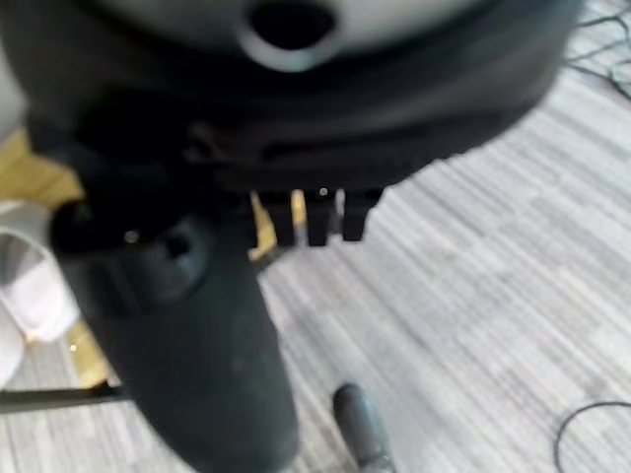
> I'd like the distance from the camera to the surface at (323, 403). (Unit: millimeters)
503mm
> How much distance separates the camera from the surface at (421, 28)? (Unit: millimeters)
41mm
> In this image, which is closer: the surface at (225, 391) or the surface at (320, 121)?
The surface at (320, 121)
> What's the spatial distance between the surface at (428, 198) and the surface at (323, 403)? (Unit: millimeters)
422mm
